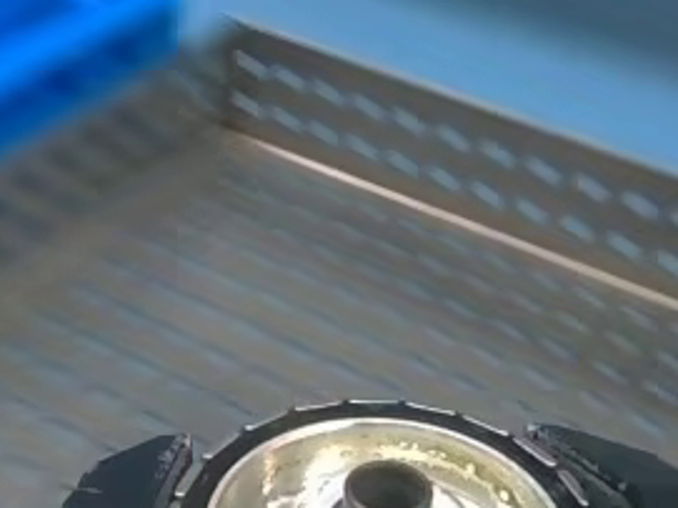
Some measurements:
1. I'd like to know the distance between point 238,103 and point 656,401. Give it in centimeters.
~18.8 cm
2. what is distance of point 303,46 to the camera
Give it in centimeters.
~36.9 cm
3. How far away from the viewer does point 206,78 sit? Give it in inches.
~15.1 in
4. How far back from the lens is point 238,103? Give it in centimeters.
~38.7 cm
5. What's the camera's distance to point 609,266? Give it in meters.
~0.350 m
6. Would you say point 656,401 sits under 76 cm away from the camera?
Yes
